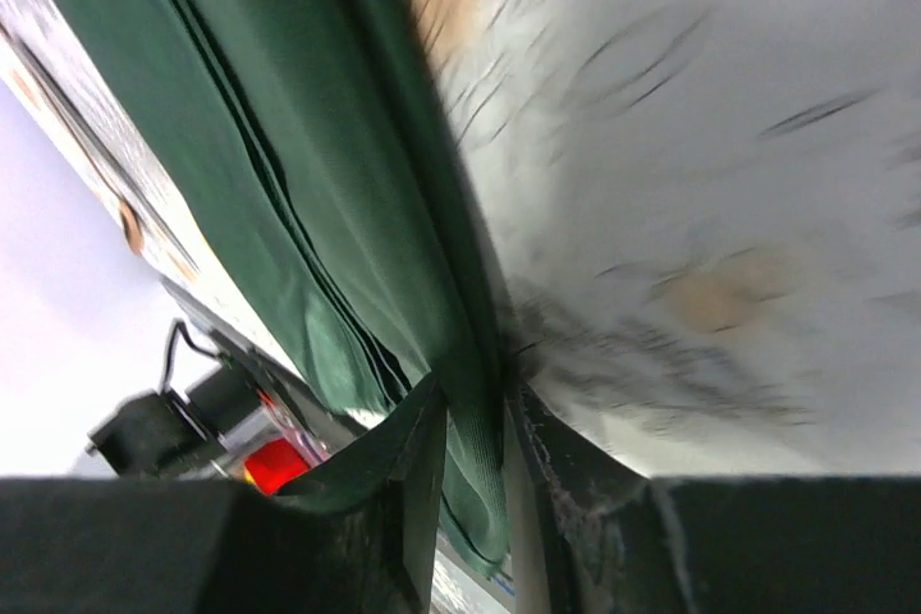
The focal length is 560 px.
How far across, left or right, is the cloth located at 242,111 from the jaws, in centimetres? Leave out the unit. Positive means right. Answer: -6.8
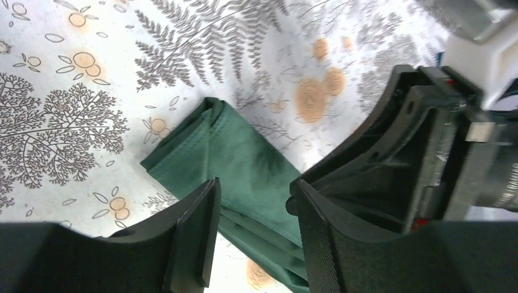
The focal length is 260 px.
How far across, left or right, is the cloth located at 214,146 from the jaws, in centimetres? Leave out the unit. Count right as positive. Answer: -3.2
